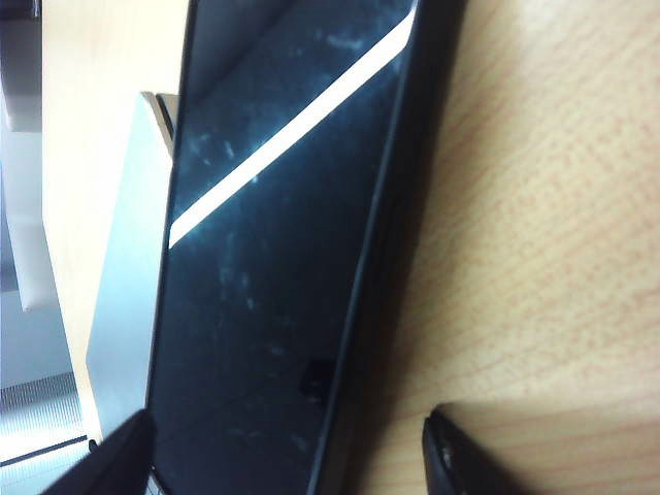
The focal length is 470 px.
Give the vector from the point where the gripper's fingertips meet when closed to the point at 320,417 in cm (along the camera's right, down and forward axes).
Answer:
(0.6, 0.0, 0.6)

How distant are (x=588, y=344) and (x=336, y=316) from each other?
4.5cm

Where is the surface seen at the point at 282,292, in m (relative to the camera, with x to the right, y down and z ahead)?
(-0.012, 0.011, 0.108)

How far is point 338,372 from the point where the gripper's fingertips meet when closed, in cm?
1.5

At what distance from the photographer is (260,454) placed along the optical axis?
11.8 centimetres

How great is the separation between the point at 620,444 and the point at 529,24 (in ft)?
0.221

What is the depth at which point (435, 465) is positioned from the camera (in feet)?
0.301

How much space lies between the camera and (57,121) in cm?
49.7

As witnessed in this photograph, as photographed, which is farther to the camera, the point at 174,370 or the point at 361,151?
the point at 174,370

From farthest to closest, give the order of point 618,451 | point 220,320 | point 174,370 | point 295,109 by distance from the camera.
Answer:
1. point 174,370
2. point 220,320
3. point 295,109
4. point 618,451

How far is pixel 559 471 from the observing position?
0.082 metres

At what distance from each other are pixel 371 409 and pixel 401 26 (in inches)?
3.56

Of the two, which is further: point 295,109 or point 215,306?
point 215,306

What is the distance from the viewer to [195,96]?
12.8cm

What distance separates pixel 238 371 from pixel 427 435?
5.2 cm

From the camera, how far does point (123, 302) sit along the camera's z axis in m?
0.251

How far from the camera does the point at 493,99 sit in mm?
82

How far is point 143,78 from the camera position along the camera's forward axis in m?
0.238

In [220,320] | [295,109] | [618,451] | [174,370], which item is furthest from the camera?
[174,370]

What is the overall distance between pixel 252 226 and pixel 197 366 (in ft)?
0.172

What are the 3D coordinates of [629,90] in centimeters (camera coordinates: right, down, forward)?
(4.1, -2.2, 6.5)

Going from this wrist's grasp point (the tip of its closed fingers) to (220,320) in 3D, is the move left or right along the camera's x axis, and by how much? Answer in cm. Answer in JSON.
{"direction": "left", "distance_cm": 2.3}

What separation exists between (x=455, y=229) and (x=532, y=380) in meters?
0.031

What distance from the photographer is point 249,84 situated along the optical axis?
11.0cm

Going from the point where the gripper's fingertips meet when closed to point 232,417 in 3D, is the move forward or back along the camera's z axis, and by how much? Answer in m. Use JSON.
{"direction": "forward", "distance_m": 0.032}

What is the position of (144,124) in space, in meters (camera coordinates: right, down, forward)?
(-0.072, -0.046, 0.177)

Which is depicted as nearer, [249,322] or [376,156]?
[376,156]
